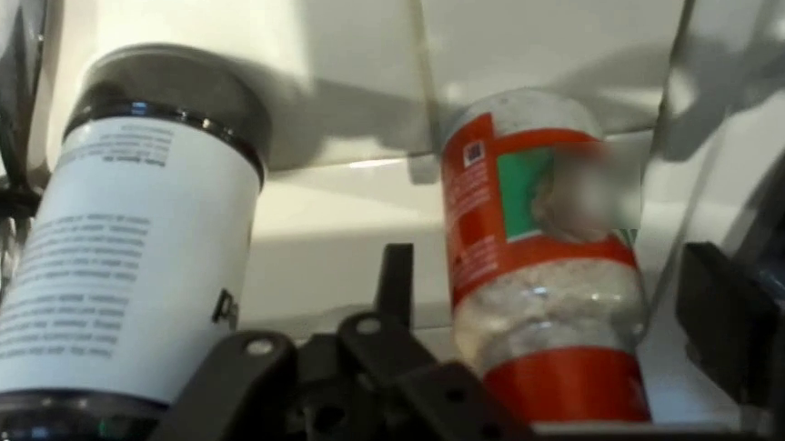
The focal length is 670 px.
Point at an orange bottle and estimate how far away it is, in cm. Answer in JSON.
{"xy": [538, 275], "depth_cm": 13.7}
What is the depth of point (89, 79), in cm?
14.9
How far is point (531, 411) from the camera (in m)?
0.12
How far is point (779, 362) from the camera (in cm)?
10.2
